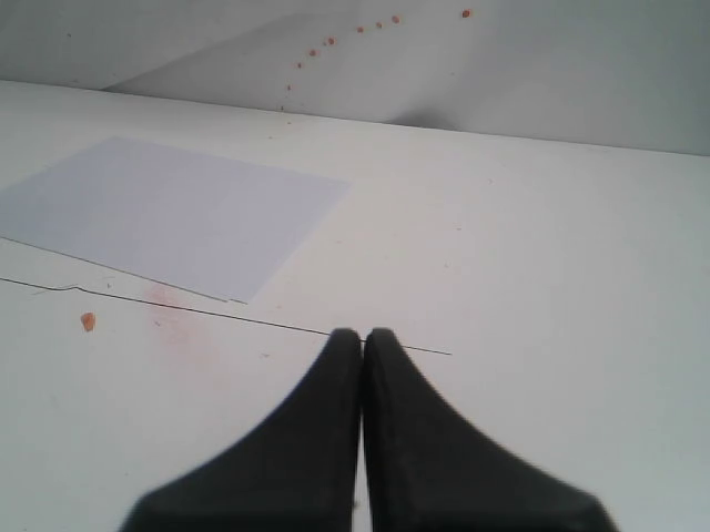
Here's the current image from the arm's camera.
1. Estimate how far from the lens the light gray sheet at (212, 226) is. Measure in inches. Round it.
19 in
